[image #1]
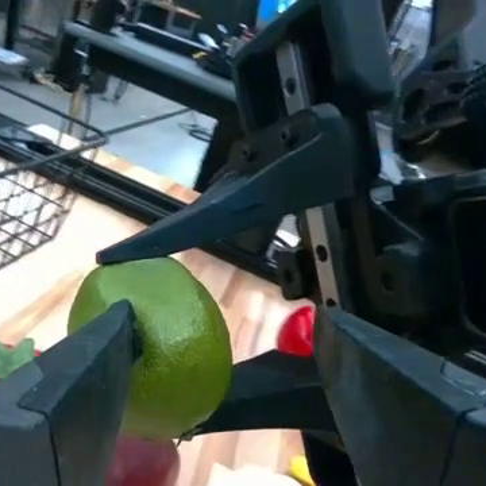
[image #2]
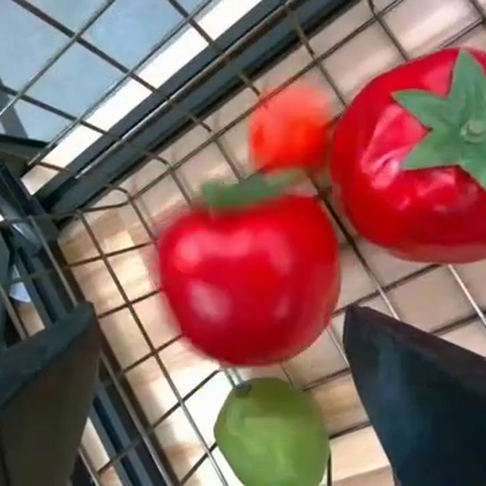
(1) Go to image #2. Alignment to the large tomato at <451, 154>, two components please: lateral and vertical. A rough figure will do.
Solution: Go 0.06m to the right and 0.04m up.
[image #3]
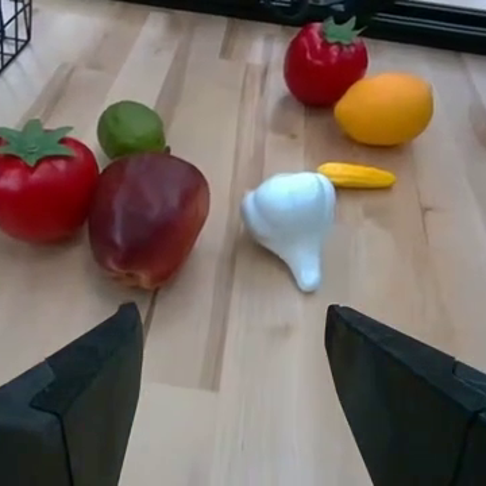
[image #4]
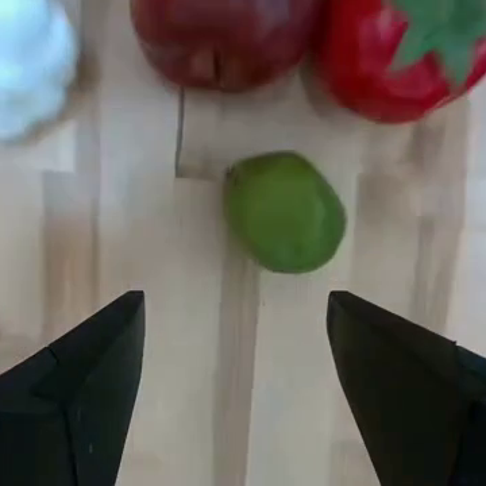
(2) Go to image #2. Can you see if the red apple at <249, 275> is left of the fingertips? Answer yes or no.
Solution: no
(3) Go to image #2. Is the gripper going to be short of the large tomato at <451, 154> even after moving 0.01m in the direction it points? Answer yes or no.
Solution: yes
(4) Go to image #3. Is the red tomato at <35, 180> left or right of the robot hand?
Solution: From what I can see, left.
